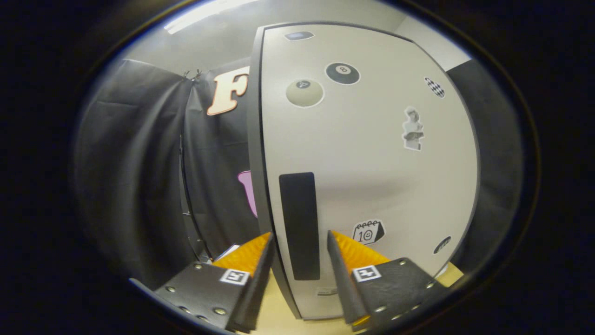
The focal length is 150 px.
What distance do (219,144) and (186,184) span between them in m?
0.323

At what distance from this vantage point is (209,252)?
65.8cm

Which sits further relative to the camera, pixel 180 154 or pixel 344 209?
pixel 180 154

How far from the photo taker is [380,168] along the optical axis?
143 millimetres

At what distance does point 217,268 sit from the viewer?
0.061 meters

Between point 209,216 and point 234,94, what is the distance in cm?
70.6

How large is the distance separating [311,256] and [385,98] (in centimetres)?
21.7

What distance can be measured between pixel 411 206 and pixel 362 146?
4.02 inches

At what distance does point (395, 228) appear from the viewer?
0.145 metres

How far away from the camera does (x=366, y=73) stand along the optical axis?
0.136 m

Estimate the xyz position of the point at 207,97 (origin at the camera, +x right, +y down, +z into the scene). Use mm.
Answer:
(-521, -481, 618)

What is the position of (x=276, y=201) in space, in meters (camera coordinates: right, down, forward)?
(-0.024, 0.031, 0.143)

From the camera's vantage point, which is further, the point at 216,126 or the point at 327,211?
the point at 216,126

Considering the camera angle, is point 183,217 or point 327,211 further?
point 183,217

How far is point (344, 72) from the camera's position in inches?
5.46

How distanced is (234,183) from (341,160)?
591 mm

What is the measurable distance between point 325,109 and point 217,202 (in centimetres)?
69.6

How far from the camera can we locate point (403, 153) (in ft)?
0.453

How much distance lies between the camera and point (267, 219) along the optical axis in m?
0.142

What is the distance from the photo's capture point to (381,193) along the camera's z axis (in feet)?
0.472

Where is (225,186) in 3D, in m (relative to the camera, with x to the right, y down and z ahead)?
(-0.345, 0.066, 0.631)
